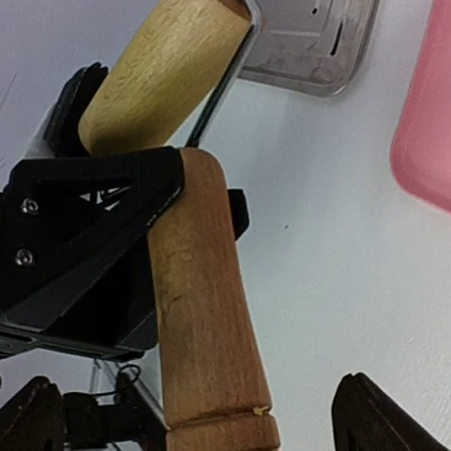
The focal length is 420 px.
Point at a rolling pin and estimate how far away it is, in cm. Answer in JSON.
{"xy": [224, 436], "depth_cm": 8.8}
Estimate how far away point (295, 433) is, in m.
0.360
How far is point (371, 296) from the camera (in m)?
0.321
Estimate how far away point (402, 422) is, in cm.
6.5
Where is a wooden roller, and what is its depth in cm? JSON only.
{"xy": [177, 58], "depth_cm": 15.3}
